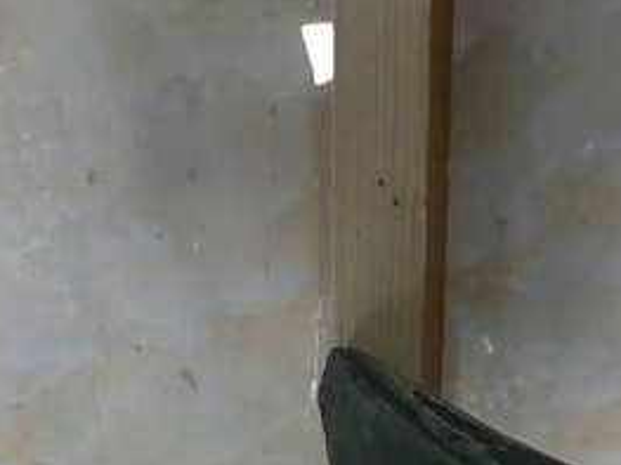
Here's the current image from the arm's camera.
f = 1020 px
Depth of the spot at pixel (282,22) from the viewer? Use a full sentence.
From where the picture was taken, the spot at pixel (282,22) is about 16.2 centimeters away.
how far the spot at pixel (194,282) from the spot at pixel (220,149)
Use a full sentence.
The Euclidean distance from the spot at pixel (194,282) to the spot at pixel (220,149) measures 2.5 centimeters.
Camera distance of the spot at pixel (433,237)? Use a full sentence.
The spot at pixel (433,237) has a depth from the camera of 16.2 centimeters.
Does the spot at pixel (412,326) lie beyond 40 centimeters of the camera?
no
